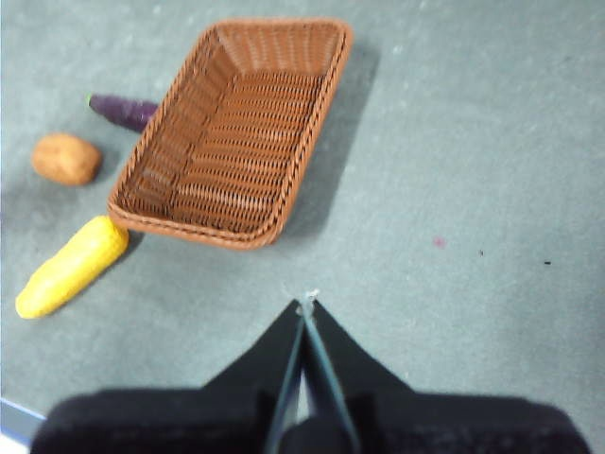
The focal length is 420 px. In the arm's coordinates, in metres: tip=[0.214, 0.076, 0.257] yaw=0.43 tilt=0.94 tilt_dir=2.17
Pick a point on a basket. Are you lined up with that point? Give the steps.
Basket: pixel (237, 128)
Spot straight below the gripper: (373, 418)
Error right in the image ≈ -0.140 m
Error up in the image ≈ 0.319 m
Image right, in the arm's axes = (cos(yaw), sin(yaw)) = (cos(0.43), sin(0.43)) = (0.909, 0.417)
Image up, in the arm's axes = (-sin(yaw), cos(yaw)) = (-0.417, 0.909)
Move = error right · image right + error up · image up = -0.140 · (0.909, 0.417) + 0.319 · (-0.417, 0.909) = (-0.260, 0.232) m
Target = tip + move = (0.214, 0.076) + (-0.260, 0.232) = (-0.046, 0.308) m
Distance to move = √((-0.260)² + 0.232²) = 0.348 m
Lined up (within 0.02 m)? 0.348 ≥ 0.02, so no
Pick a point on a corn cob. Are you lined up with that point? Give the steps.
Corn cob: pixel (72, 266)
Spot straight below the gripper: (373, 418)
Error right in the image ≈ -0.291 m
Error up in the image ≈ 0.141 m
Image right, in the arm's axes = (cos(yaw), sin(yaw)) = (cos(0.43), sin(0.43)) = (0.909, 0.417)
Image up, in the arm's axes = (-sin(yaw), cos(yaw)) = (-0.417, 0.909)
Move = error right · image right + error up · image up = -0.291 · (0.909, 0.417) + 0.141 · (-0.417, 0.909) = (-0.323, 0.007) m
Target = tip + move = (0.214, 0.076) + (-0.323, 0.007) = (-0.109, 0.083) m
Distance to move = √((-0.323)² + 0.007²) = 0.323 m
Lined up (within 0.02 m)? 0.323 ≥ 0.02, so no
